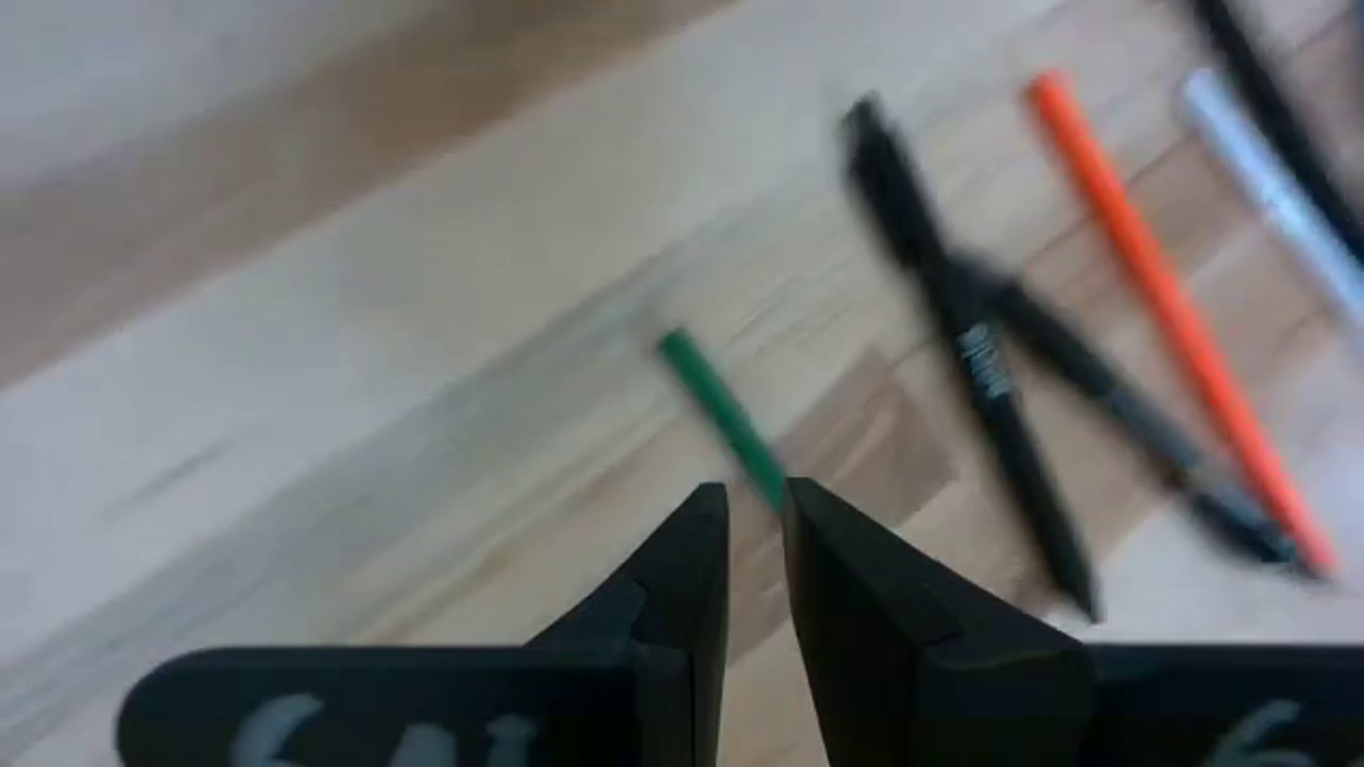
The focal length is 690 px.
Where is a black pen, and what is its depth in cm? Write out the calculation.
Location: (883, 171)
Edges: (852, 109), (1096, 597)
Size in the image = sqrt((1096 - 852)**2 + (597 - 109)**2) = 546 px
Physical size ~ 14.1 cm
Depth = focal length * physical size / size in the image = 690 * 14.1 / 546 = 17.8 cm
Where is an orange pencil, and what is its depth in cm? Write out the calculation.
Location: (1058, 109)
Edges: (1039, 77), (1323, 572)
Size in the image = sqrt((1323 - 1039)**2 + (572 - 77)**2) = 571 px
Physical size ~ 16.6 cm
Depth = focal length * physical size / size in the image = 690 * 16.6 / 571 = 20.1 cm
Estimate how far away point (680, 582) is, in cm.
7.0
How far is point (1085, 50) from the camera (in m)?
0.200
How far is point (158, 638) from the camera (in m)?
0.131
